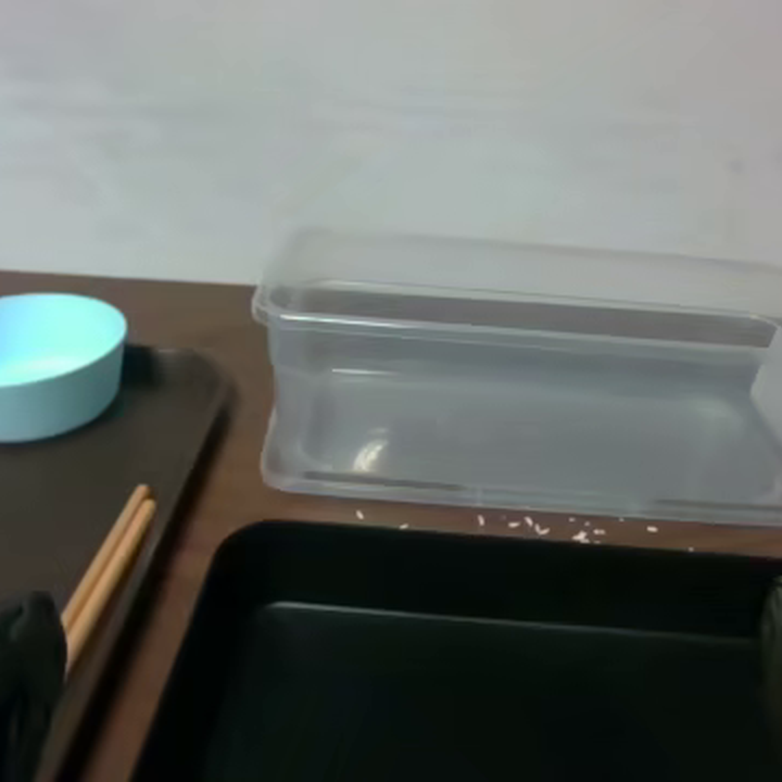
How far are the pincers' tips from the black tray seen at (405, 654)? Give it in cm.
21.2

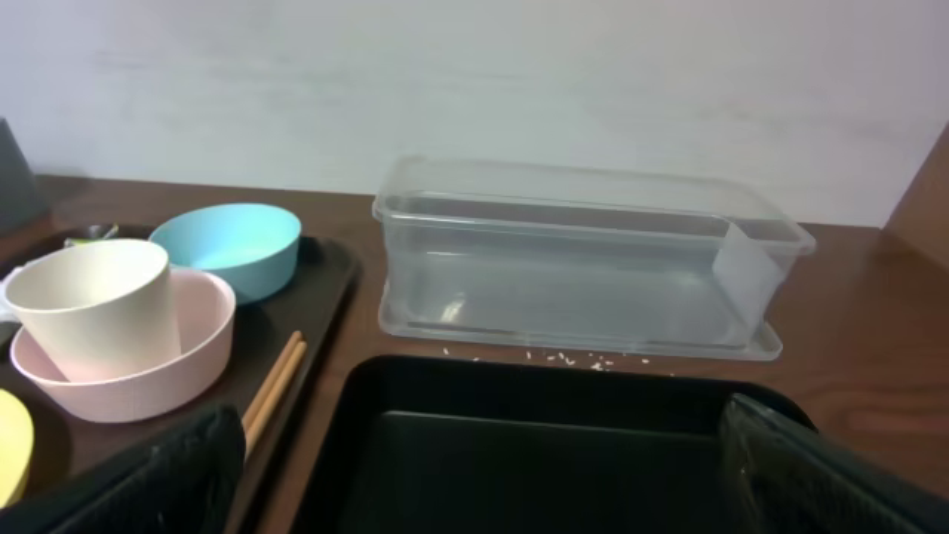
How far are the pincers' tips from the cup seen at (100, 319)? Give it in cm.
25.2

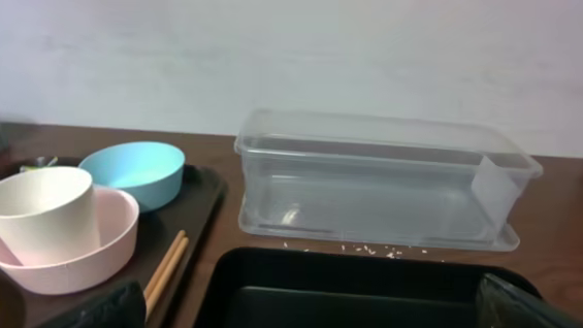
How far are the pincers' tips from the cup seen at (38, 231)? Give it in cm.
25.8

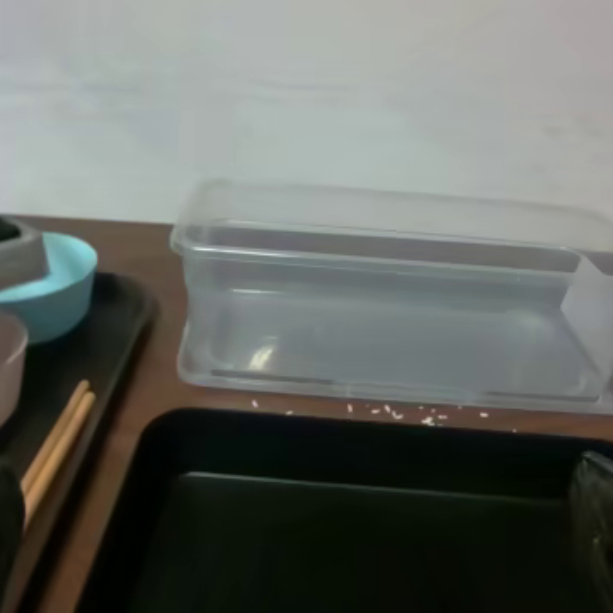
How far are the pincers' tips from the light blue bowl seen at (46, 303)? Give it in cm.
32.9

